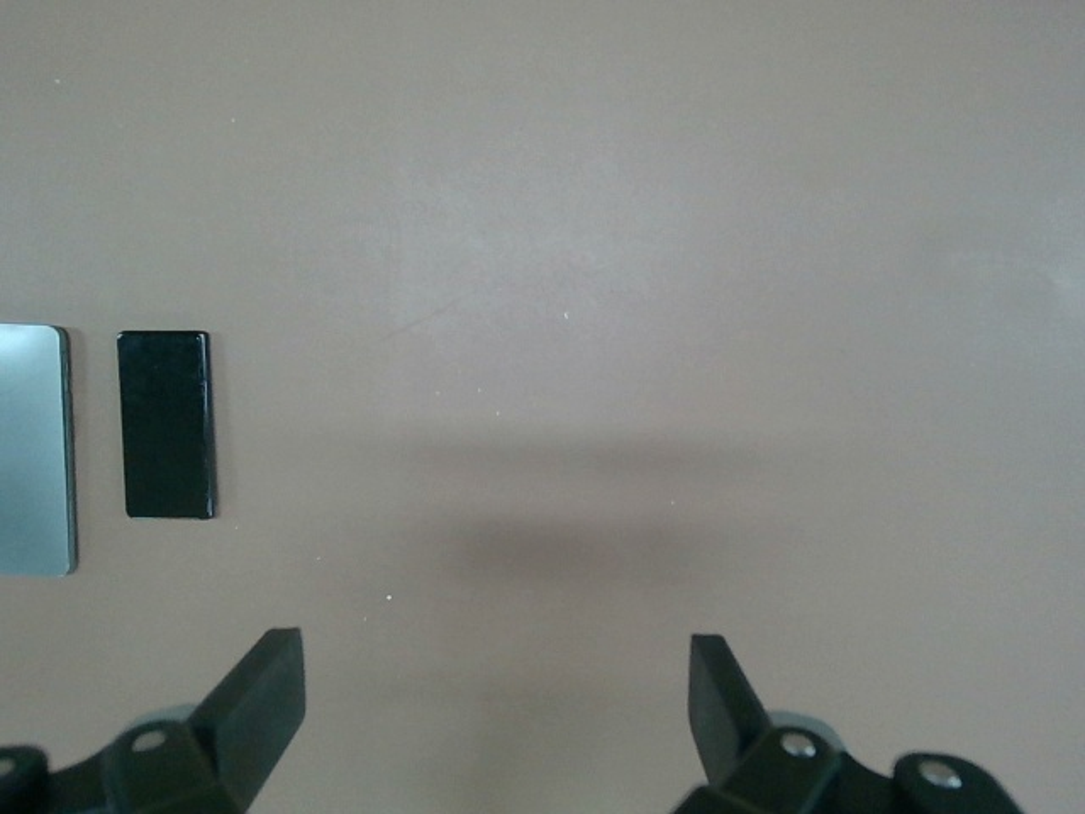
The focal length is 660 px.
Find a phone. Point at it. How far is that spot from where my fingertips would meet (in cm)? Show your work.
Where the fingertips would meet: pixel (503, 648), depth ~ 16.4 cm
Phone: pixel (166, 433), depth ~ 54.0 cm
Forward = object depth - fingertip depth = 54.0 - 16.4 = 37.6 cm
Right of the fingertips ~ -30.4 cm
Down from the fingertips ~ -4.0 cm
Distance = sqrt(forward**2 + right**2 + down**2) = sqrt(37.6**2 + (-30.4)**2 + (-4.0)**2) = 48.5 cm
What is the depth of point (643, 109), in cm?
51.8
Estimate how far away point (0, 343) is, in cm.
52.7
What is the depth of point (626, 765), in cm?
58.2
